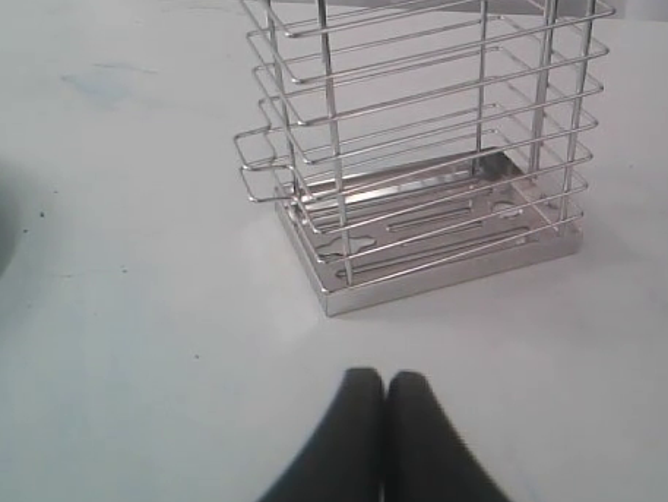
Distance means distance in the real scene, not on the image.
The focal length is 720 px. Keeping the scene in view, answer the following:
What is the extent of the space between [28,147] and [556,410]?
0.391 metres

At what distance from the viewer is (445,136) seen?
51.4 cm

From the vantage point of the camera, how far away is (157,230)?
0.429 m

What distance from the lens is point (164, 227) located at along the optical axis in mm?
431

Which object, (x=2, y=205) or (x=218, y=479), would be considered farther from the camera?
(x=2, y=205)

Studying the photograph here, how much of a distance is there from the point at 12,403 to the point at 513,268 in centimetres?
25.3

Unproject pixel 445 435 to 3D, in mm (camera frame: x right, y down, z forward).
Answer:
(14, 23, 91)

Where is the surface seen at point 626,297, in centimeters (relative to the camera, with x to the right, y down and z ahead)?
(15.3, 2.5, 36.9)

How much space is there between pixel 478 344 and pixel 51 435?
0.193 meters

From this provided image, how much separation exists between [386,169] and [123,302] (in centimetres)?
18.4

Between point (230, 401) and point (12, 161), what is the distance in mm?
270

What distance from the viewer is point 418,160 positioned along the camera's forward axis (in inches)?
19.24

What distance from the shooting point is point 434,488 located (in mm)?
77

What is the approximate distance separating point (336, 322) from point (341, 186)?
0.225ft

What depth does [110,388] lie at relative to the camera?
1.087 ft

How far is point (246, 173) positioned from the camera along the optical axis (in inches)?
18.79

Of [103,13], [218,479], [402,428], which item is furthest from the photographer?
[103,13]

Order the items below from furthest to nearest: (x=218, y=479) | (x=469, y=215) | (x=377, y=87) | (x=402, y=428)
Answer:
(x=377, y=87)
(x=469, y=215)
(x=218, y=479)
(x=402, y=428)

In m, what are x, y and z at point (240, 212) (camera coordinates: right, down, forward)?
(-0.057, -0.023, 0.442)

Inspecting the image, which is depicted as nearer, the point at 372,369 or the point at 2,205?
the point at 372,369

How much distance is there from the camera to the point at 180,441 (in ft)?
1.008

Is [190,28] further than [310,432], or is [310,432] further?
[190,28]

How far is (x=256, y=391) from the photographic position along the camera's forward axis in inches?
13.00
